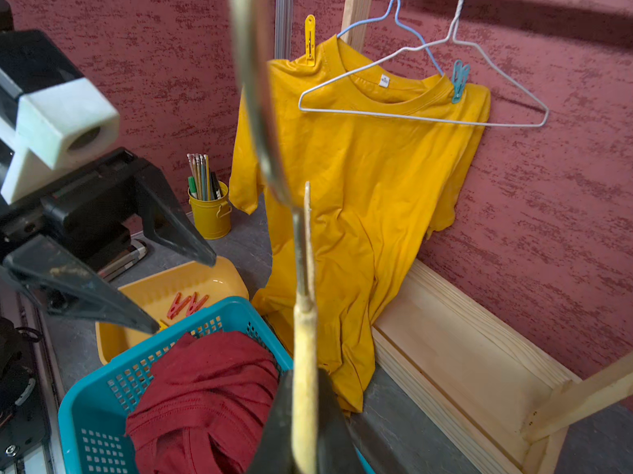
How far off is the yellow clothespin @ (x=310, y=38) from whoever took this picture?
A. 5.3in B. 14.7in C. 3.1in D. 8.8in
B
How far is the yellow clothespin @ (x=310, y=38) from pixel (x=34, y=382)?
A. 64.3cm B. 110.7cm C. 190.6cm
A
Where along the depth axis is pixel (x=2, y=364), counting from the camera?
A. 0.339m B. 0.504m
A
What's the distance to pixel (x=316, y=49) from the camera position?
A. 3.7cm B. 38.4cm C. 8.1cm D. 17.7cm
B
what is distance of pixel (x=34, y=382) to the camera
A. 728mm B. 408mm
B
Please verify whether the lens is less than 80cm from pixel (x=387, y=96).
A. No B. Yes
B
